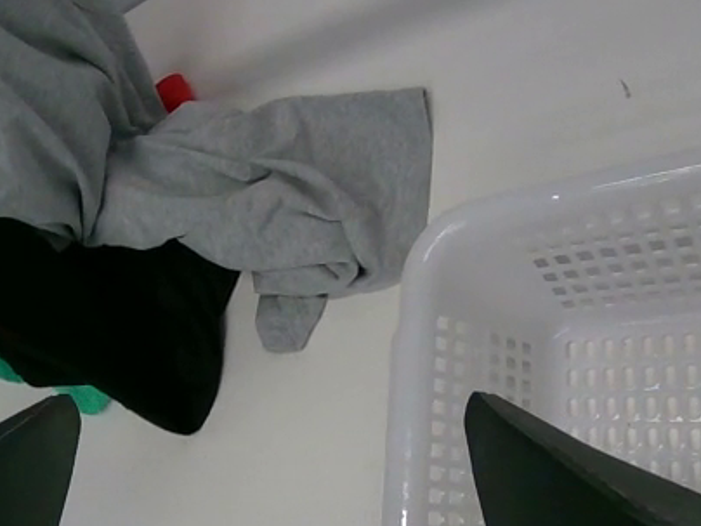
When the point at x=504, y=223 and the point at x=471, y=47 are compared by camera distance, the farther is the point at x=471, y=47.
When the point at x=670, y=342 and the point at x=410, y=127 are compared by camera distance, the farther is the point at x=410, y=127.
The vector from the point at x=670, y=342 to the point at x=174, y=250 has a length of 35.4 cm.
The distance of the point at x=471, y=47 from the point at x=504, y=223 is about 21.5 cm.
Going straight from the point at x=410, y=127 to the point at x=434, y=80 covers 3.8 cm.
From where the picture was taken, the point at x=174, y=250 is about 53.5 cm away.
